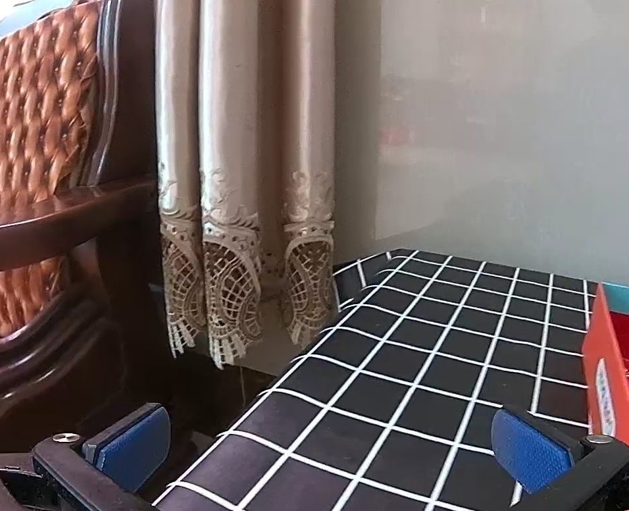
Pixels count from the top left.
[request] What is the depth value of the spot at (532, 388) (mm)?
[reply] Close to 293 millimeters.
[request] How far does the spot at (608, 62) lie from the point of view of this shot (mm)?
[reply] Close to 449 millimeters.
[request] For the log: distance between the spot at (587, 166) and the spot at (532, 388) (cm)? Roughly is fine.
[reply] It's about 32 centimeters.
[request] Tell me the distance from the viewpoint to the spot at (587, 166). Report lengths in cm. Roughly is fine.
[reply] 49 centimeters or so.
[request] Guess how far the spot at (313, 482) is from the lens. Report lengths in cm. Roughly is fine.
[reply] Estimated at 22 centimeters.
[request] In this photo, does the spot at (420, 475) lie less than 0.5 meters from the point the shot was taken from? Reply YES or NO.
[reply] YES.
